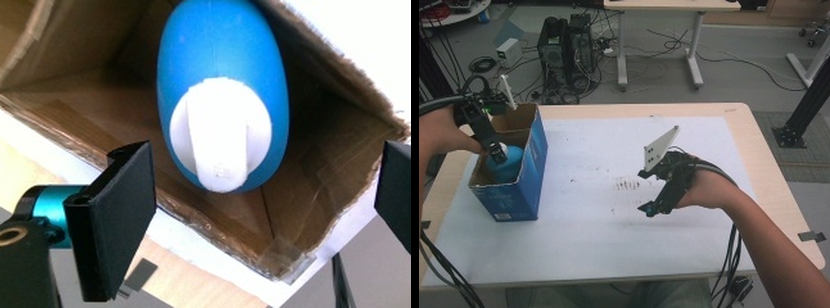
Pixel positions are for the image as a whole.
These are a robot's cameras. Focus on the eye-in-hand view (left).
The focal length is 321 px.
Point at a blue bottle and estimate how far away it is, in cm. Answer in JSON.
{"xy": [221, 88], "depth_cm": 9.8}
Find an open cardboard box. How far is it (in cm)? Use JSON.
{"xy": [74, 59], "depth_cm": 17.8}
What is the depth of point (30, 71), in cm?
13.8
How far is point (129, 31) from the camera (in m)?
0.251
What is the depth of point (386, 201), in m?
0.103
